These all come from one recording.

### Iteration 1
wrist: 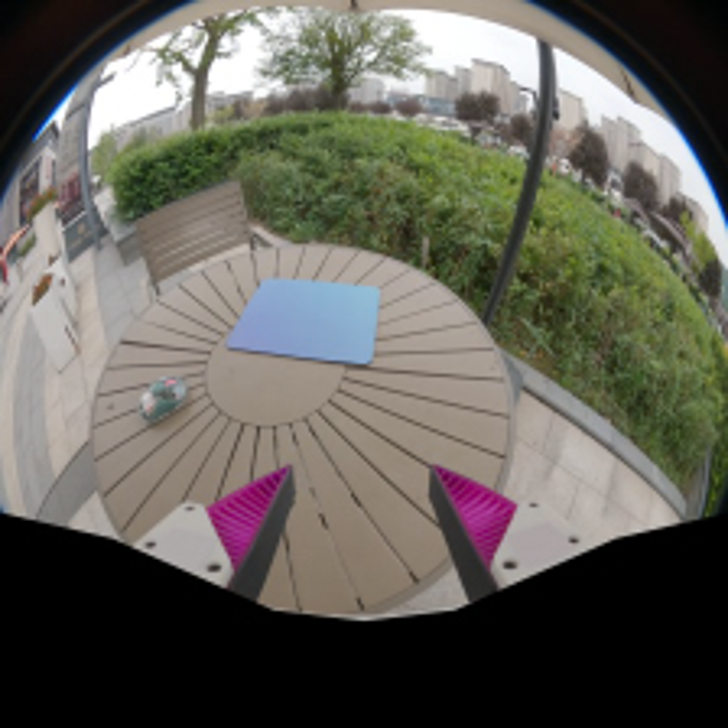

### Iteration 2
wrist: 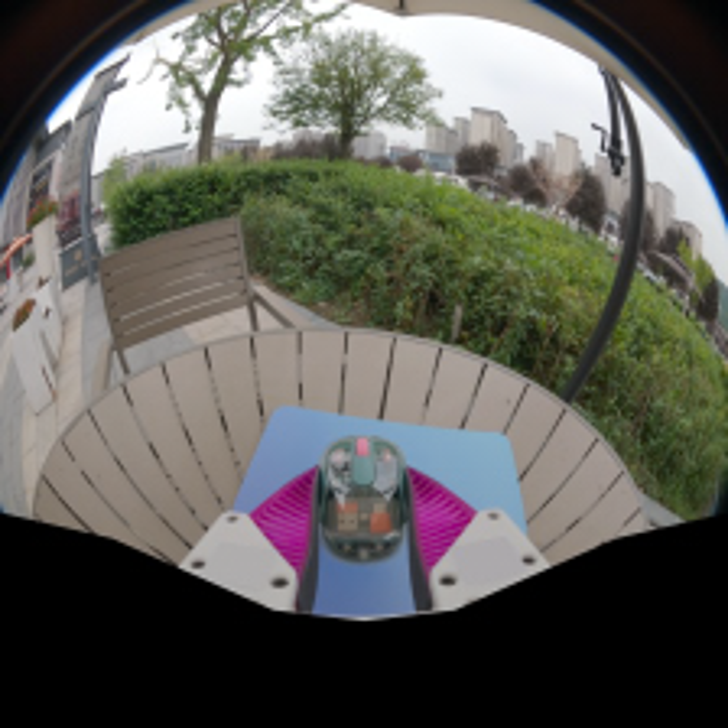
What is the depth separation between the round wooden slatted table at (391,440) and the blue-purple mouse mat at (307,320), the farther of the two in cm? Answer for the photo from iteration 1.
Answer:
13.7 centimeters
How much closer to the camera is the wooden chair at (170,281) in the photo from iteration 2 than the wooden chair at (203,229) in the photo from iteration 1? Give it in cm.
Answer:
26.6 centimeters
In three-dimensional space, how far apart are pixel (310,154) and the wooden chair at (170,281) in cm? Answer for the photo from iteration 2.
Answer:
507.6 centimeters
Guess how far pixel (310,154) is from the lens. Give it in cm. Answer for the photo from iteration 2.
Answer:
415.6 centimeters
